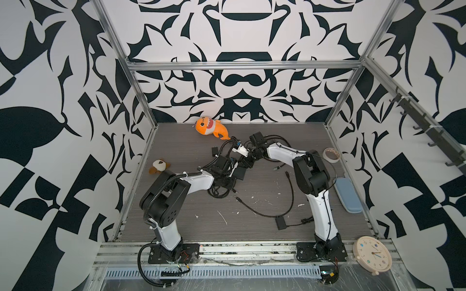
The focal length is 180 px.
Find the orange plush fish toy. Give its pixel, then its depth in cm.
(204, 125), 110.9 cm
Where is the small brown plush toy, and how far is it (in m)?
(159, 165), 0.998 m
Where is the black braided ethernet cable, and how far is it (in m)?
(291, 198), 0.916 m
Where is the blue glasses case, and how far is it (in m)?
(347, 195), 0.899 m
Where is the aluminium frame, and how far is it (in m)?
(130, 66), 0.954 m
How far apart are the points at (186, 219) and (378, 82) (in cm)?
106.3
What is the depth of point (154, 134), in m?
1.232
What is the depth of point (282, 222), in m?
0.822
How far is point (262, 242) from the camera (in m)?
0.789
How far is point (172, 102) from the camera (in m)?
1.159
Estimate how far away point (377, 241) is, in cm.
75.9
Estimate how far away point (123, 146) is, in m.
0.962
